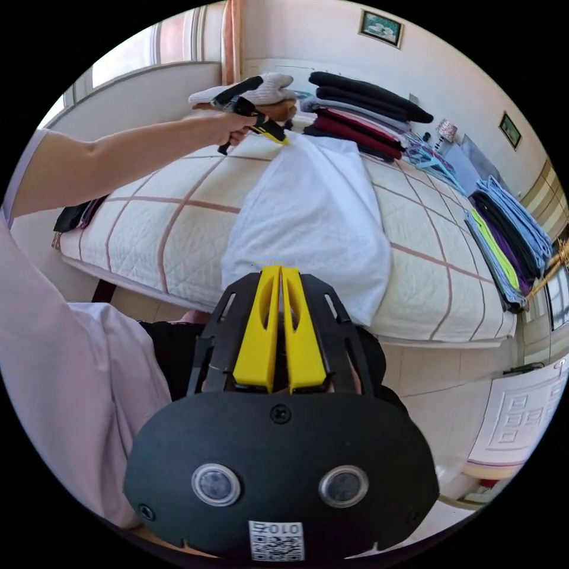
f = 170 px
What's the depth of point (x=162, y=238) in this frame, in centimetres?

Close to 25 cm.

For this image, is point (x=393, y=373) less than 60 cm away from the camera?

no

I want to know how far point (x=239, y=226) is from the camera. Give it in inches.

The camera is 10 in from point (x=239, y=226).

